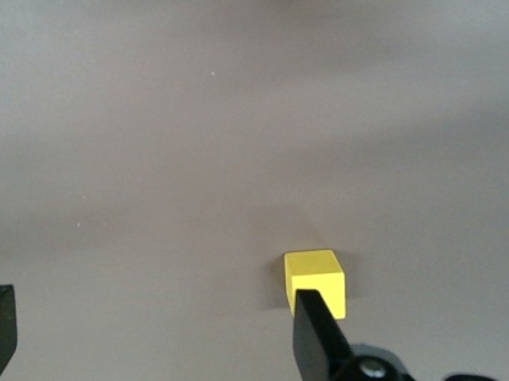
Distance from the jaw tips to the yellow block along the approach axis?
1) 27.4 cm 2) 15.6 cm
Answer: 1) 27.4 cm
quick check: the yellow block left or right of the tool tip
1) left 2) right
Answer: 2) right
